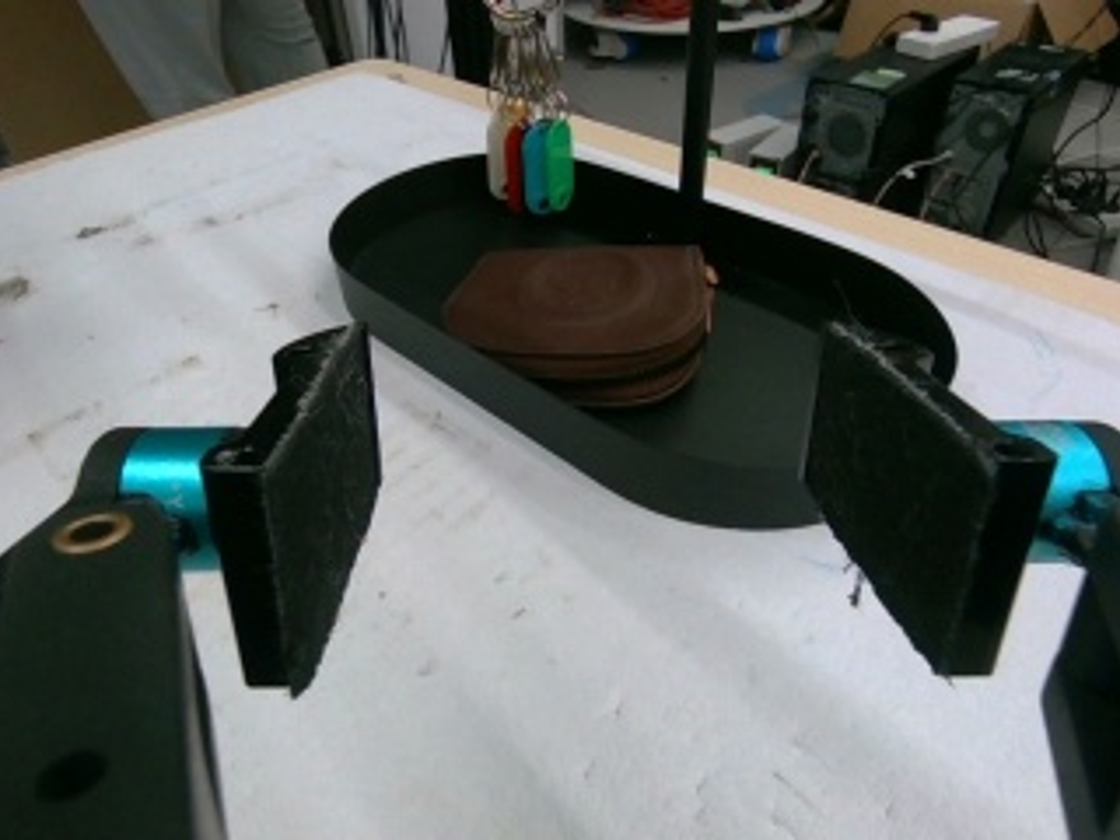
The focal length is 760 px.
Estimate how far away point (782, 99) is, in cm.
232.6
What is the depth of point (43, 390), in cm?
33.8
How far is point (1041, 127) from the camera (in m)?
1.571
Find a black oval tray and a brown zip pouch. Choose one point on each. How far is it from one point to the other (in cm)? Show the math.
Black oval tray: at (659, 453), depth ≈ 24.3 cm
Brown zip pouch: at (589, 316), depth ≈ 29.4 cm
Offset across the image ≈ 5.4 cm
Depth offset = 29.4 − 24.3 = 5.1 cm
Total distance = √(offset across the image² + depth offset²) = √(5.4² + 5.1²) = 7.4 cm
